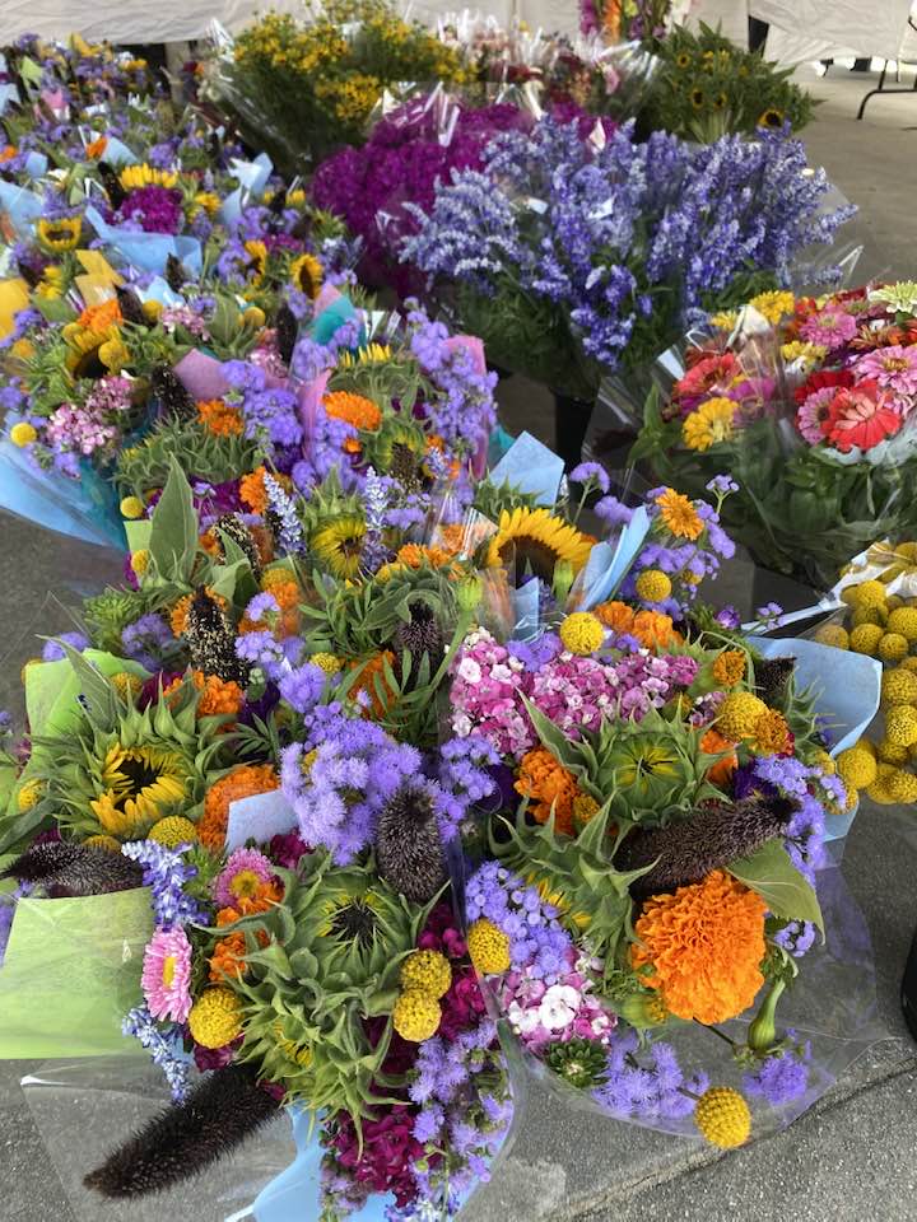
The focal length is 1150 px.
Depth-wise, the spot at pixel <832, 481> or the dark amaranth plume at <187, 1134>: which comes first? the dark amaranth plume at <187, 1134>
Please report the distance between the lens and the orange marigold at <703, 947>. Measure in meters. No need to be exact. approx. 0.58 m
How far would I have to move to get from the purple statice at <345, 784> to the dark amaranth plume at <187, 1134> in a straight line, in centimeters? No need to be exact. approx. 19 cm
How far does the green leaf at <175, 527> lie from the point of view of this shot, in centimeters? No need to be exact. approx. 80 cm
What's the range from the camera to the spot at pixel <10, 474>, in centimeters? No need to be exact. approx. 100 cm
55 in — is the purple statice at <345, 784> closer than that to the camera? yep
